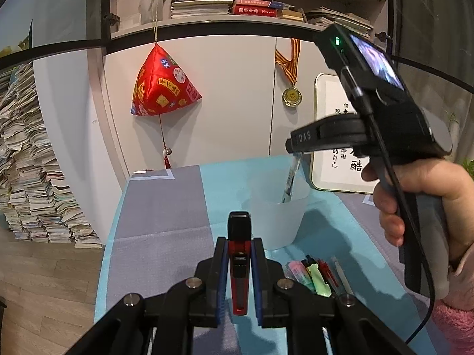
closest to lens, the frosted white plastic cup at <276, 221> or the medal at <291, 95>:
the frosted white plastic cup
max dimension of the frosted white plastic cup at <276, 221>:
11.0 cm
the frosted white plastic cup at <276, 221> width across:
7.2 cm
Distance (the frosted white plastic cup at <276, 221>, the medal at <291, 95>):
49.7 cm
